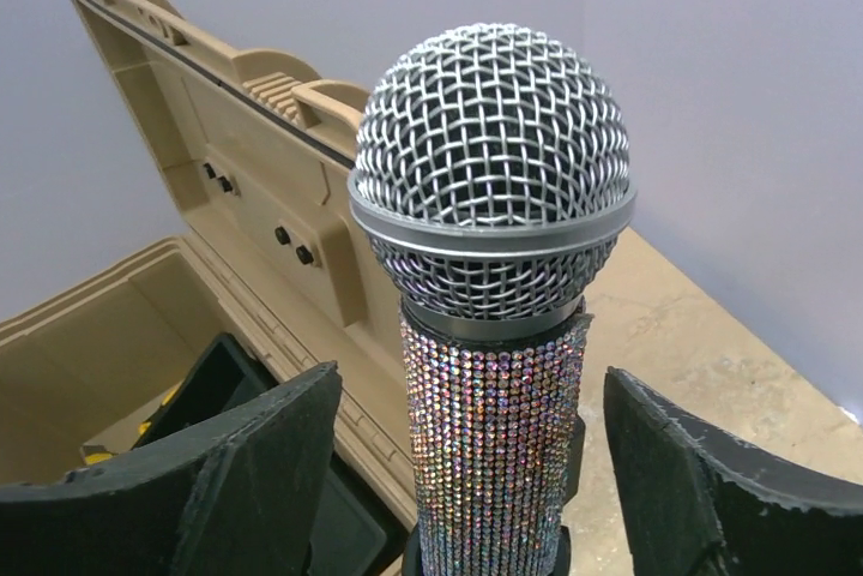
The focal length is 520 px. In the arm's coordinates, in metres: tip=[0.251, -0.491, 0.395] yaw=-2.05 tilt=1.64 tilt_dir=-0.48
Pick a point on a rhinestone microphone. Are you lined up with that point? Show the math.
Rhinestone microphone: at (490, 189)
Spot straight below the gripper: (472, 377)
Gap right in the picture ≈ 0.013 m
Gap up in the picture ≈ -0.017 m (measured parallel to the ground, though from here the point appears above the landing spot)
Picture right, in the arm's axes = (cos(yaw), sin(yaw)) = (cos(-2.05), sin(-2.05)) = (-0.461, -0.887)
Picture up, in the arm's axes = (-sin(yaw), cos(yaw)) = (0.887, -0.461)
Move = gap right * picture right + gap up * picture up = 0.013 * (-0.461, -0.887) + (-0.017) * (0.887, -0.461) = (-0.021, -0.004) m
Target = tip + move = (0.251, -0.491) + (-0.021, -0.004) = (0.230, -0.495) m
Distance to move = sqrt((-0.021)^2 + (-0.004)^2) = 0.021 m
Lined up (within 0.02 m)? 0.021 >= 0.02, so no
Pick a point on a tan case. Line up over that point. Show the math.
Tan case: at (222, 263)
Spot straight below the gripper: (472, 377)
Gap right in the picture ≈ -0.279 m
Gap up in the picture ≈ 0.283 m
Picture right, in the arm's axes = (cos(yaw), sin(yaw)) = (cos(-2.05), sin(-2.05)) = (-0.461, -0.887)
Picture up, in the arm's axes = (-sin(yaw), cos(yaw)) = (0.887, -0.461)
Move = gap right * picture right + gap up * picture up = -0.279 * (-0.461, -0.887) + 0.283 * (0.887, -0.461) = (0.380, 0.117) m
Target = tip + move = (0.251, -0.491) + (0.380, 0.117) = (0.631, -0.374) m
Distance to move = sqrt(0.380^2 + 0.117^2) = 0.398 m
Lined up to begin with (within 0.02 m)? 0.398 >= 0.02, so no
